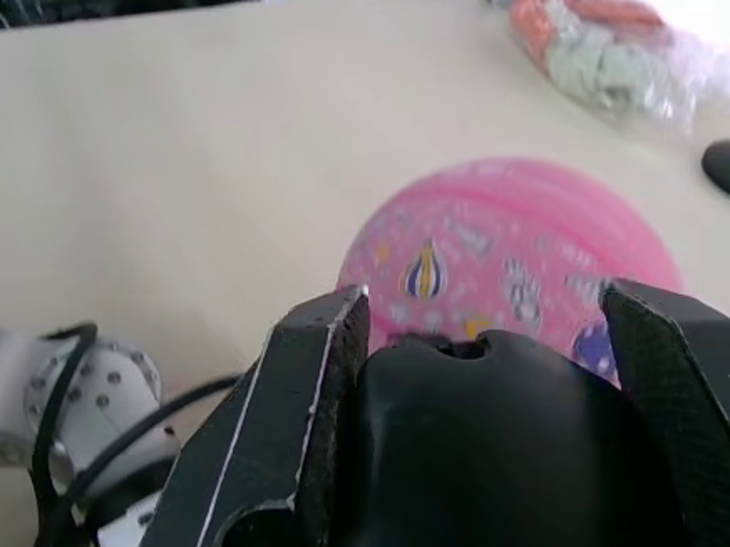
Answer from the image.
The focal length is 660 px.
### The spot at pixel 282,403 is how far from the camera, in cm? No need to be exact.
7 centimetres

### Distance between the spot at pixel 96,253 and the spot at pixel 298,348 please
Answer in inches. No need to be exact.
17 inches

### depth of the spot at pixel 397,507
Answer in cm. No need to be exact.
7 centimetres

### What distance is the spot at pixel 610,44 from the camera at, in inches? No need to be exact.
25 inches

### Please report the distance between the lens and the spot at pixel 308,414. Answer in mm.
65 millimetres

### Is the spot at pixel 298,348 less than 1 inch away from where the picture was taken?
Nope

